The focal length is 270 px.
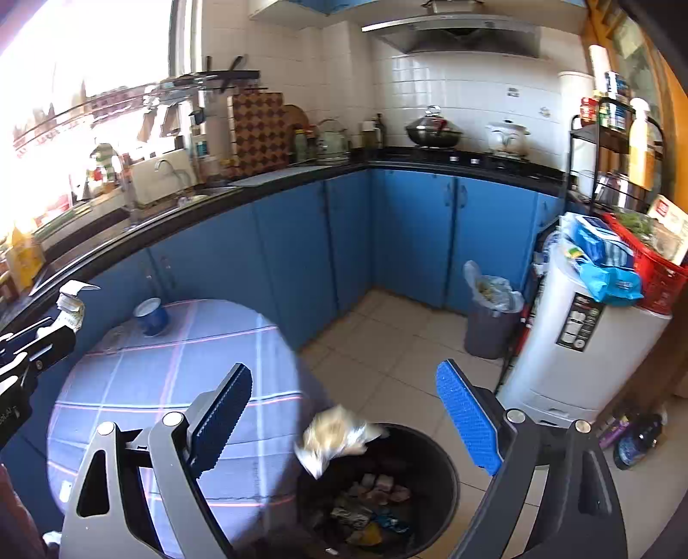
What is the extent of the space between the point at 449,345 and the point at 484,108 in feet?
4.558

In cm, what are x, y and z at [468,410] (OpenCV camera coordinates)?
(4.5, 4.3, 8.1)

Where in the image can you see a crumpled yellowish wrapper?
[333,439]

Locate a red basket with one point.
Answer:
(654, 267)

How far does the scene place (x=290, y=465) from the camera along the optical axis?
26.0cm

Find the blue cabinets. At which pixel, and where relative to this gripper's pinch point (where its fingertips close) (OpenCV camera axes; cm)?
(413, 232), offset (34.9, -33.5, 115.1)

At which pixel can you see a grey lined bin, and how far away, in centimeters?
(492, 318), 96.1 centimeters

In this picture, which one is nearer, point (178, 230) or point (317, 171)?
point (178, 230)

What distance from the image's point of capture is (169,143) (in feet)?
2.884

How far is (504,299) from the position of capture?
955mm

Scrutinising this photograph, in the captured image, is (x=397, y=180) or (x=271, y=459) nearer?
(x=271, y=459)

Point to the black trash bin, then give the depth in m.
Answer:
(447, 473), 0.290 m

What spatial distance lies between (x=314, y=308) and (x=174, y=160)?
945 millimetres

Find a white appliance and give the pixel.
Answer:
(572,327)

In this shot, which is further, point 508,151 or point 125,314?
point 508,151

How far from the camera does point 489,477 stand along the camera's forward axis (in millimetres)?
630

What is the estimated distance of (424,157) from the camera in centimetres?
123.8

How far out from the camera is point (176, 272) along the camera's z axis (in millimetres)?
646

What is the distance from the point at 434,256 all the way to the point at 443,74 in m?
1.191

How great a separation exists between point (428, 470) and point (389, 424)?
122 mm

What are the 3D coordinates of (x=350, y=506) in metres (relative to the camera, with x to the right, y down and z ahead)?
(0.014, 0.436, 0.407)

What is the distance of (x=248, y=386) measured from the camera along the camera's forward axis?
0.106m

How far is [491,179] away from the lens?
926mm
